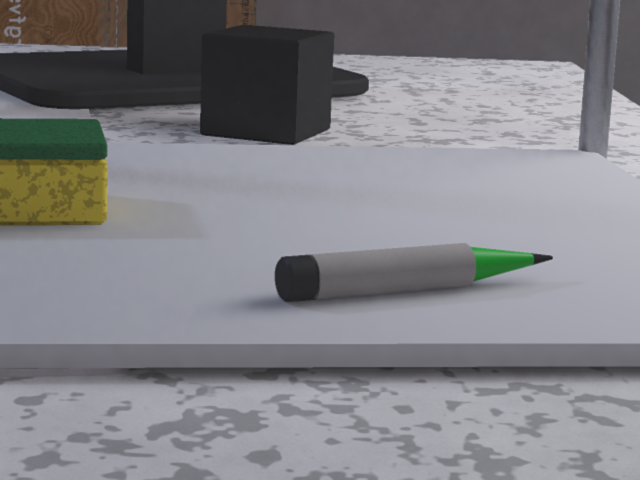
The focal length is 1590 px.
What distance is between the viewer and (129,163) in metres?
0.704

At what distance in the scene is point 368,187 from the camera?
0.673 m

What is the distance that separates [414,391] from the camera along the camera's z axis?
0.449 meters

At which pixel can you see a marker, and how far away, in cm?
[393,270], 50.4 cm

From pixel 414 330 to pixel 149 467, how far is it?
0.378 feet

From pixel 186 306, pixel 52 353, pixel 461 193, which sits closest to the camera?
pixel 52 353

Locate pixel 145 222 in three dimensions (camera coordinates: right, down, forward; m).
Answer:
(-0.065, -0.007, 0.595)

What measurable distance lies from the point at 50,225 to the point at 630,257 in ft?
0.695

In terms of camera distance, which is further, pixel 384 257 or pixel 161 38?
pixel 161 38

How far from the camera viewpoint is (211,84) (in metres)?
0.823

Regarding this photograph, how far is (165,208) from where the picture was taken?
0.620m

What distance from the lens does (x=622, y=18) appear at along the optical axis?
414.7cm

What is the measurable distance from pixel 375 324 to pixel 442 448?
3.08 inches

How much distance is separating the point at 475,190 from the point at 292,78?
0.541 ft

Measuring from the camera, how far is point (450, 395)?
447 millimetres

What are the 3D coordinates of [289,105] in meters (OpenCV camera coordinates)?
(-0.016, -0.069, 0.810)

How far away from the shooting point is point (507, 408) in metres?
0.438

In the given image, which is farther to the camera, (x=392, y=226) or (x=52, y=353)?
(x=392, y=226)
